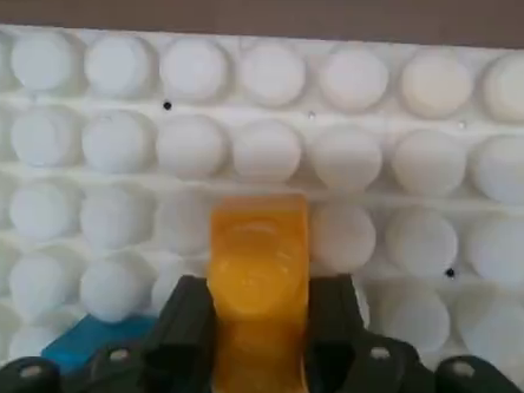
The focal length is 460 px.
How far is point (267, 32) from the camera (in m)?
0.212
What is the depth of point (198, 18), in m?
0.215
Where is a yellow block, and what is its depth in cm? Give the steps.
Position in the image: (259, 308)
Edges: (214, 309), (307, 309)
Span in the image = 307 - 214 = 93 px
Physical span ≈ 2.5 cm
Depth = focal length · physical span / span in the image = 460 · 2.5 / 93 = 12.4 cm
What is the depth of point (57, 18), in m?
0.222
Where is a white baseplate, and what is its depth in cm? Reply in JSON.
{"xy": [503, 174], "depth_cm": 17.1}
